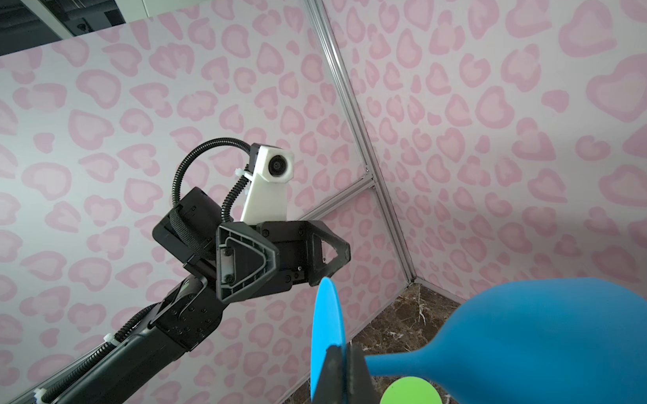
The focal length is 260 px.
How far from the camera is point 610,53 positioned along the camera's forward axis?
318 mm

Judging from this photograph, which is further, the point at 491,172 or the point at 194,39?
the point at 194,39

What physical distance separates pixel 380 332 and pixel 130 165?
77.8cm

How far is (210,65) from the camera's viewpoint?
0.668 m

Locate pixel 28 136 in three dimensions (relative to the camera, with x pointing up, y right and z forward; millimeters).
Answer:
(119, -569, 558)

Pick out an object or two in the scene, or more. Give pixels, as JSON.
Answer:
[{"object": "blue wine glass", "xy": [559, 360]}]

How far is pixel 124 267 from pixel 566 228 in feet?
3.007

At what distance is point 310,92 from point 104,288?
0.672 m

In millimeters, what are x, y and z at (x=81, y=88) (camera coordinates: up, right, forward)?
(216, -490, 582)

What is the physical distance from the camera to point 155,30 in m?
0.620

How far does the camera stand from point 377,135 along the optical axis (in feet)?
2.576

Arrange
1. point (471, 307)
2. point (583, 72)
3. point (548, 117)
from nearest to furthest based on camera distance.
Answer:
1. point (471, 307)
2. point (583, 72)
3. point (548, 117)

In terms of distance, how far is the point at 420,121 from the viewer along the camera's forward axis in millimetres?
628

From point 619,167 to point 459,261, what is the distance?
0.429 m

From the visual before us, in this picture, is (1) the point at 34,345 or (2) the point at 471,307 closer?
(2) the point at 471,307

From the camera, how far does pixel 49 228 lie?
0.580 meters

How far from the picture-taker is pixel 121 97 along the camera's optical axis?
1.997 feet

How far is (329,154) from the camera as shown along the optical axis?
2.661 feet
